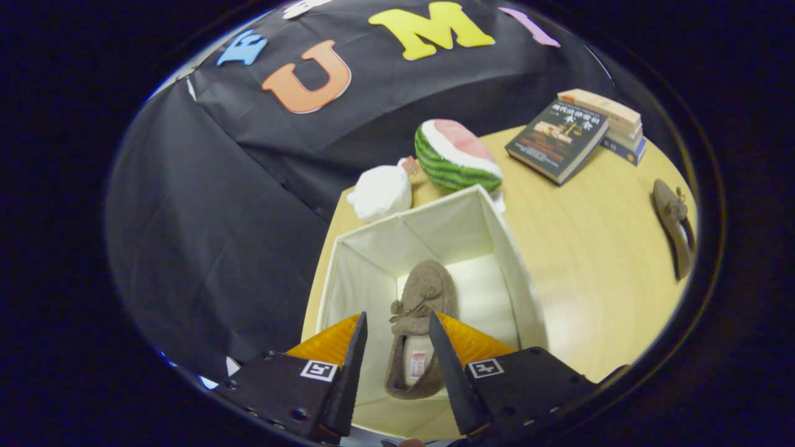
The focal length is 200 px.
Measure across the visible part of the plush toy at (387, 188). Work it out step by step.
Actual span ≈ 14.5 cm
Edge pixels: (350, 202), (410, 181)
Span in pixels = sqrt((410 - 350)^2 + (202 - 181)^2) = 64 px
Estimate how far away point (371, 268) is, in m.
0.305
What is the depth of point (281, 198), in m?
0.759
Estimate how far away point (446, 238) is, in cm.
26.7
